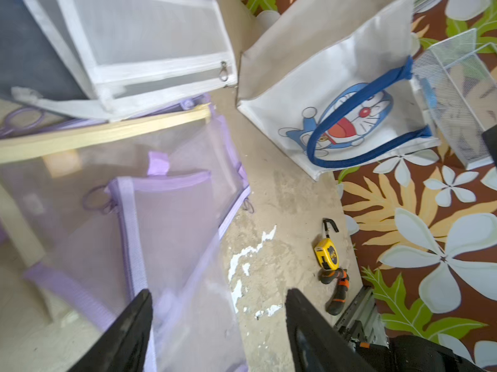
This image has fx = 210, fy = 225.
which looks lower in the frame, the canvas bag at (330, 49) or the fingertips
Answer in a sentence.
The fingertips are lower in the frame.

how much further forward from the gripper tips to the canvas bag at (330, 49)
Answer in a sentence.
The canvas bag at (330, 49) is 10.2 in ahead.

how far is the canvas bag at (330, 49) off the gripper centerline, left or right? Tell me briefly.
About 5.7 in to the right.

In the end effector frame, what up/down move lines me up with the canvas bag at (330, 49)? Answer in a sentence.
Move 4.4 in up.

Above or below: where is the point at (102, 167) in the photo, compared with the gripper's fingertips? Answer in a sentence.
In the photo, the point at (102, 167) is above the gripper's fingertips.

